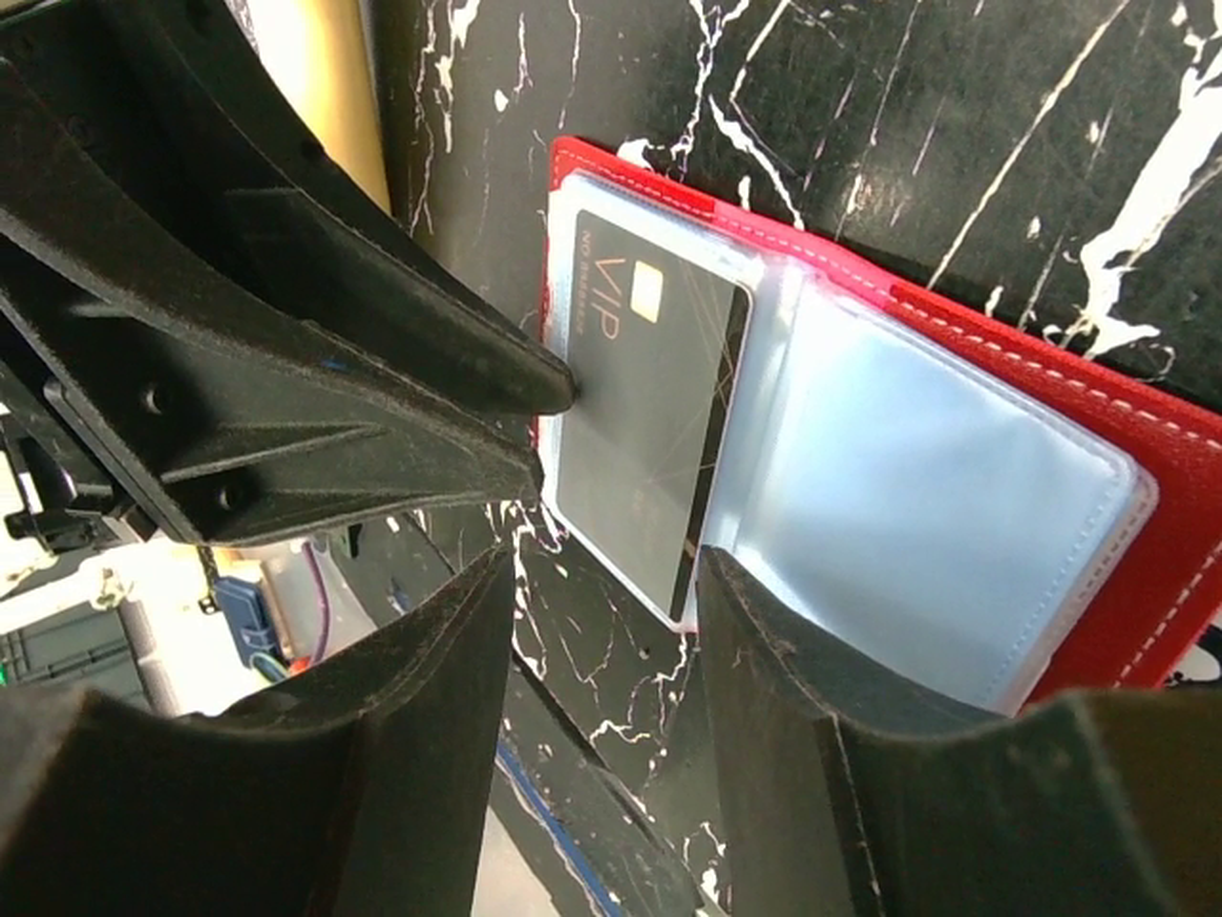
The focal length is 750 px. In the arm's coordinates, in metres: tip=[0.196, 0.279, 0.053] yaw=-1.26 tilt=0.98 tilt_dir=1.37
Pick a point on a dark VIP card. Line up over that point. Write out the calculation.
Dark VIP card: at (655, 323)
Going straight down, the gripper lands at: (703, 524)
Offset right in the picture ≈ -0.016 m
Offset up in the picture ≈ 0.041 m
Picture right, in the arm's axes = (cos(yaw), sin(yaw)) = (cos(-1.26), sin(-1.26)) = (0.306, -0.952)
Picture up, in the arm's axes = (-sin(yaw), cos(yaw)) = (0.952, 0.306)
Move = offset right × picture right + offset up × picture up = -0.016 × (0.306, -0.952) + 0.041 × (0.952, 0.306) = (0.034, 0.028) m
Goal = tip + move = (0.196, 0.279) + (0.034, 0.028) = (0.230, 0.307) m
Length of the move = √(0.034² + 0.028²) = 0.044 m
Lined up before moving (within 0.02 m)? 0.044 ≥ 0.02, so no
